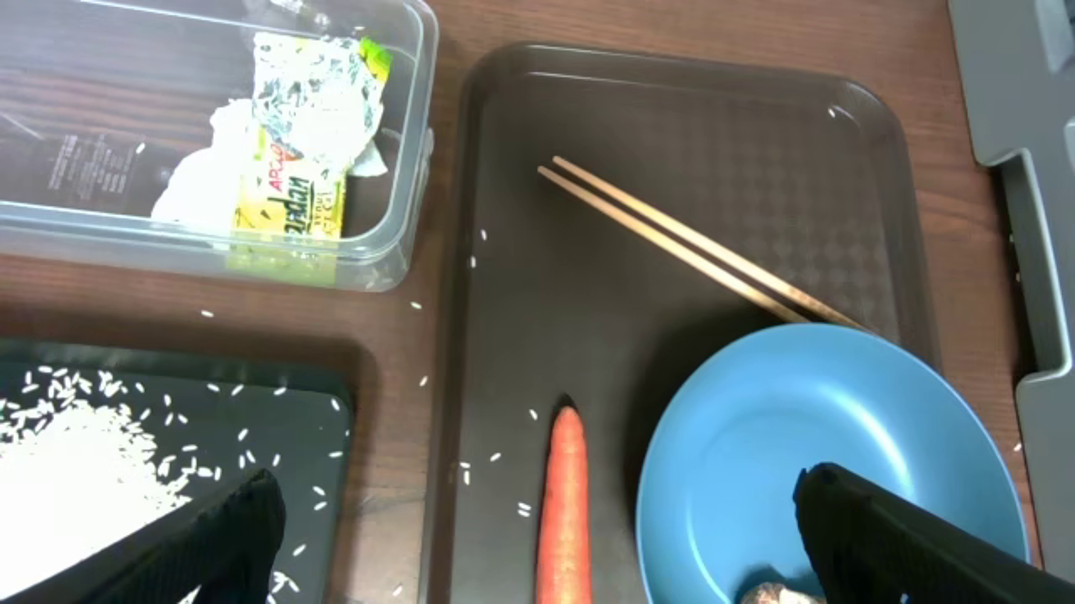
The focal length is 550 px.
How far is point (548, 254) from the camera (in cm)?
33.0
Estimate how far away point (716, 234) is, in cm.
34.7
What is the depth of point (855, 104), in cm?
38.1
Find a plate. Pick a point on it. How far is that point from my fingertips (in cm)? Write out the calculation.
Where the fingertips would meet: pixel (536, 495), depth: about 9.5 cm
Plate: pixel (812, 395), depth: about 31.4 cm
Forward = object depth - fingertip depth = 31.4 - 9.5 = 21.9 cm
Right of the fingertips: about 15.8 cm
Down from the fingertips: about 2.0 cm
Distance = sqrt(forward^2 + right^2 + down^2) = sqrt(21.9^2 + 15.8^2 + 2.0^2) = 27.1 cm
